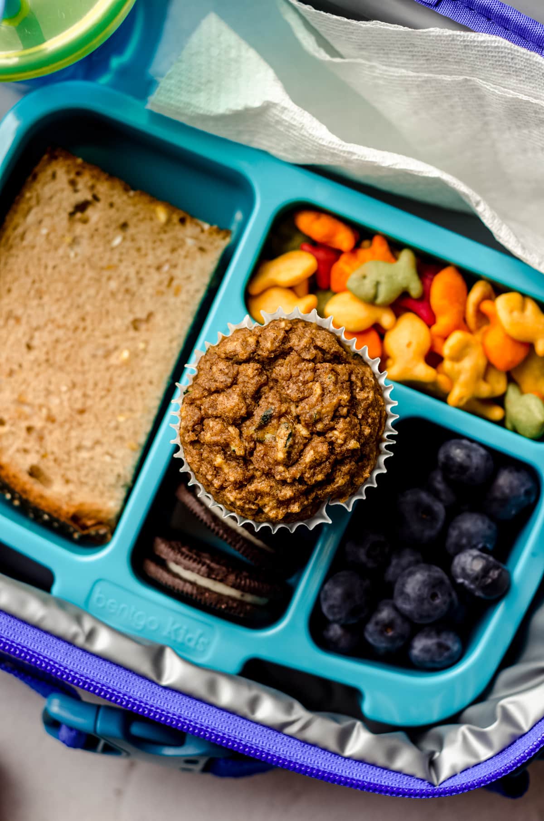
How wide is the goldfish cracker at (386, 280), so I know how far to open the claw (metres)?
0.013 m
Is it the orange goldfish cracker at (465, 368) or the muffin that's farther from the camera?
a. the orange goldfish cracker b. the muffin
a.
I'd like to know the width of the orange goldfish cracker at (465, 368). [metres]
0.015 m
What would you say the width of the muffin is?
a. 0.094 m b. 0.160 m c. 0.271 m d. 0.056 m
d.
